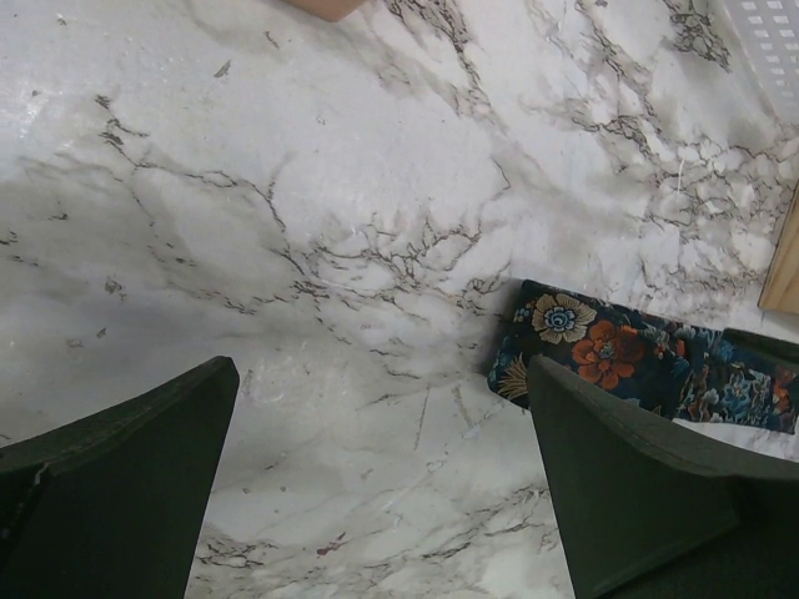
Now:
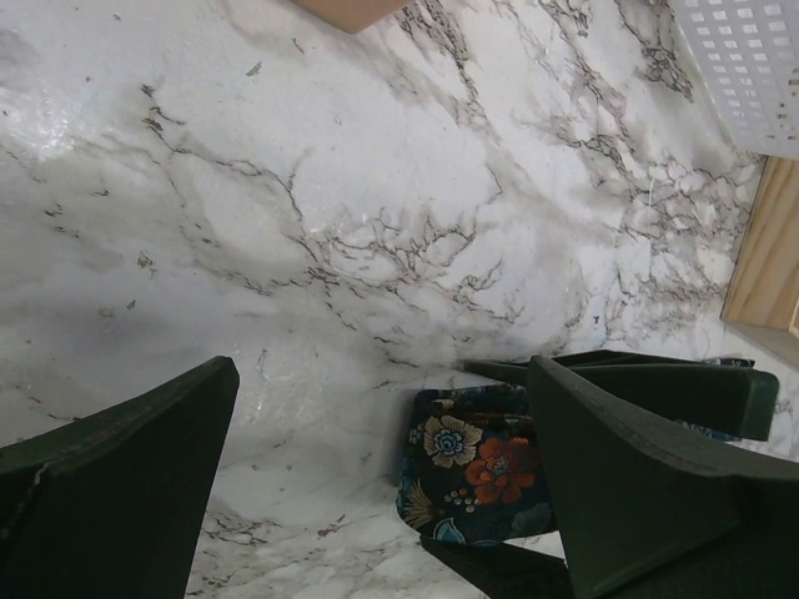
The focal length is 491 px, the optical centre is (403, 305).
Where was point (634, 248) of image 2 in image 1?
[661, 238]
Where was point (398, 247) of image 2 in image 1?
[394, 253]
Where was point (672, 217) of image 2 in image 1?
[704, 201]
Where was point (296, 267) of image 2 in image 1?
[281, 282]
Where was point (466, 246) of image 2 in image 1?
[470, 247]
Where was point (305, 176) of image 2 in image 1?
[286, 184]
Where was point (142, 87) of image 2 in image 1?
[97, 98]
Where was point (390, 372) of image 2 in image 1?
[389, 385]
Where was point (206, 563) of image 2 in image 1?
[199, 588]
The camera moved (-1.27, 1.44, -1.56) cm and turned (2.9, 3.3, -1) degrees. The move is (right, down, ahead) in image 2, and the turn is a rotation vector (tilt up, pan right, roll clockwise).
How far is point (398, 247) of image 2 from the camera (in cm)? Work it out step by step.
In image 1: (394, 253)
Lens distortion: small
With the camera's turn undone = (394, 253) rotated by (-2.9, -3.3, 1) degrees = (366, 278)
Parallax in x = 366 - 398 = -32 px
Pixels from centre = 366 - 403 = -37 px
Depth = (focal length * move right - pixels from centre * move ahead) / parallax = (491 * (-1.27) - (-37) * (-1.56)) / (-32) = (-623.57 - 57.72) / (-32) = -681.29 / (-32) = 21.3 cm
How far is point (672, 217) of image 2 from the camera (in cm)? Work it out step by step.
In image 1: (704, 201)
Lens distortion: small
With the camera's turn undone = (704, 201) rotated by (-2.9, -3.3, 1) degrees = (665, 234)
Parallax in y = 234 - 217 = 17 px
Pixels from centre = 234 - 305 = -71 px
Depth = (focal length * move down - pixels from centre * move ahead) / parallax = (491 * 1.44 - (-71) * (-1.56)) / 17 = (707.04 - 110.76) / 17 = 596.28 / 17 = 35.1 cm
